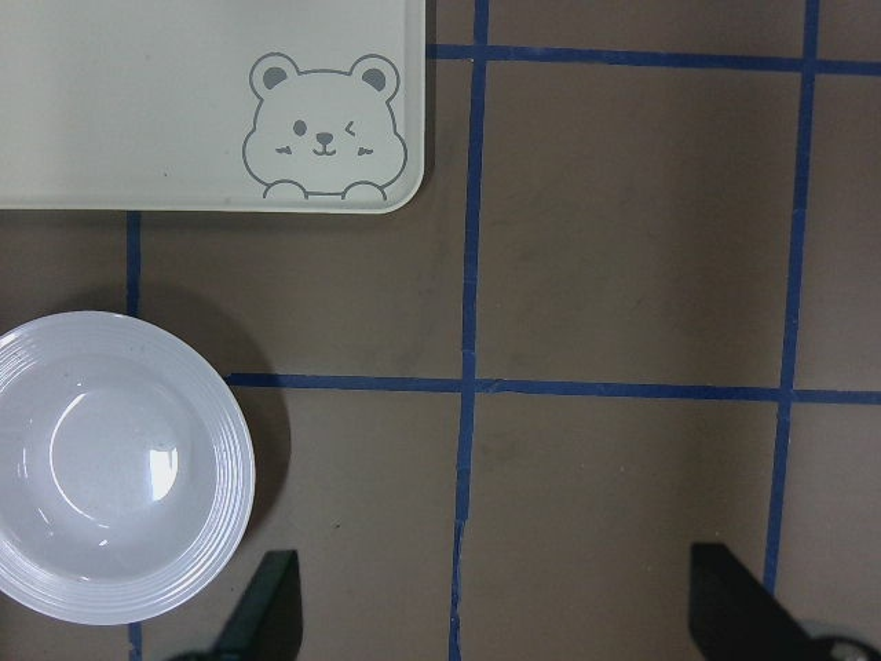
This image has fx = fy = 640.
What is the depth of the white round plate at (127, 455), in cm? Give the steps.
Actual size ≈ 22.0 cm
Opposite edges: (127, 317), (127, 621)
Size in pixels = 621 - 317 = 304 px
Depth = focal length × actual size / size in pixels = 640 × 22.0 / 304 = 46.3 cm
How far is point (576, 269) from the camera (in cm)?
46.5
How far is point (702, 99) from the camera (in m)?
0.46
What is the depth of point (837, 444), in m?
0.48
